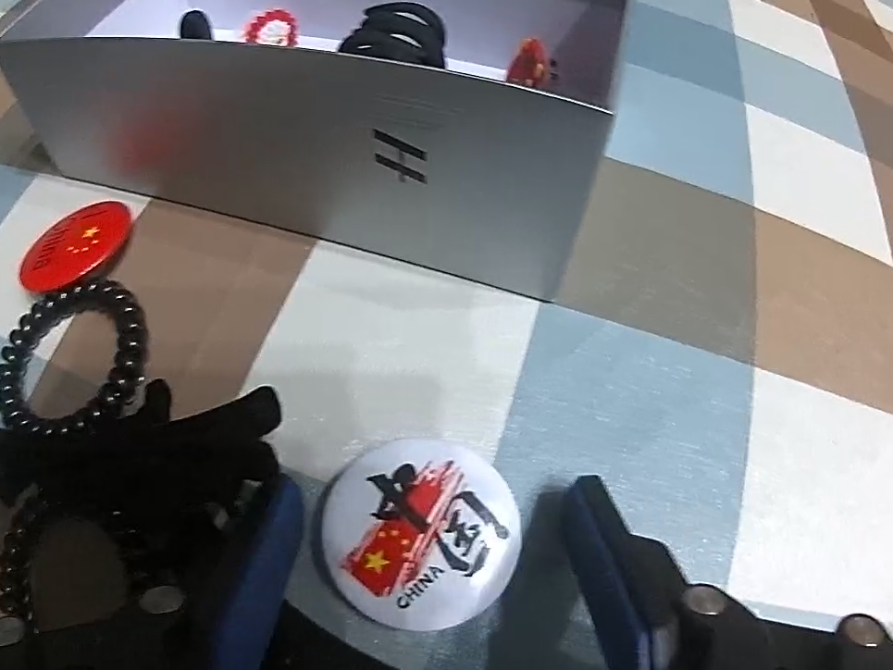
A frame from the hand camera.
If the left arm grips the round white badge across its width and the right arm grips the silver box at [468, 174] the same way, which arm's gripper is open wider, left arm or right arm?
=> right arm
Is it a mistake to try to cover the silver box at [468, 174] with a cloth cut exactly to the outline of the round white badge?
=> yes
